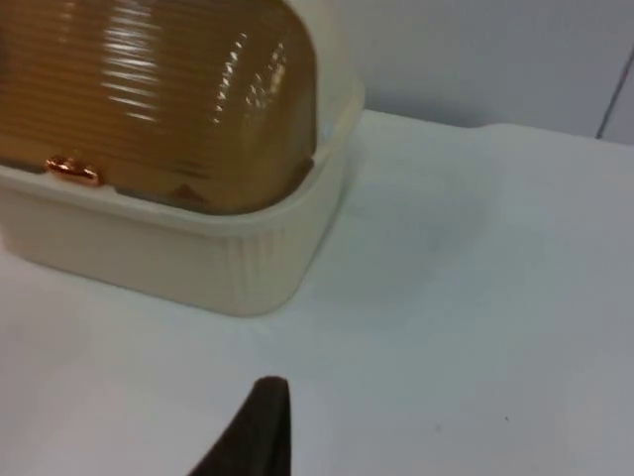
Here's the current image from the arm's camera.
Operator: For this image, determine the depth of the surface at <559, 153>. [cm] Tell me briefly.
Robot: The estimated depth of the surface at <559, 153> from the camera is 73.2 cm.
Operator: For this image, determine the depth of the surface at <452, 157>. [cm] Tell me briefly.
Robot: The estimated depth of the surface at <452, 157> from the camera is 72.7 cm.
Operator: For this image, determine the depth of the surface at <556, 66>. [cm] Tell me briefly.
Robot: The estimated depth of the surface at <556, 66> from the camera is 70.5 cm.
Operator: For this image, determine the depth of the surface at <16, 68>. [cm] Tell me briefly.
Robot: The estimated depth of the surface at <16, 68> from the camera is 45.8 cm.
Operator: For this image, determine the depth of the surface at <482, 439>. [cm] Tell me briefly.
Robot: The estimated depth of the surface at <482, 439> from the camera is 47.4 cm.
